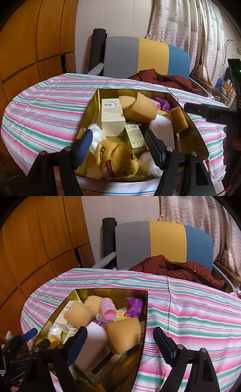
<question>In this picture, how far from the camera is the purple toy boot near <134, 309>? A rough figure will do.</question>
<answer>About 23cm.</answer>
<question>If I drew a straight line from the white block near <93, 345> to pixel <175, 236>, how long would it be? A rough figure will do.</question>
<answer>About 103cm.</answer>
<question>Let me know the depth of the pink hair roller near <108, 311>. A rough figure will do.</question>
<answer>About 22cm.</answer>
<question>camera-to-maroon jacket near <177, 269> minus camera-to-white block near <93, 345>? A rough figure will do.</question>
<answer>About 31cm.</answer>
<question>Distance, the maroon jacket near <177, 269> to the purple toy boot near <134, 309>? A rough figure will do.</question>
<answer>About 45cm.</answer>
<question>What's the z-distance of pixel <66, 243> from the camera? A rough figure will do.</question>
<answer>About 78cm.</answer>
<question>Tell me the distance between the camera and pixel <86, 300>. A rough figure will do.</question>
<answer>About 29cm.</answer>
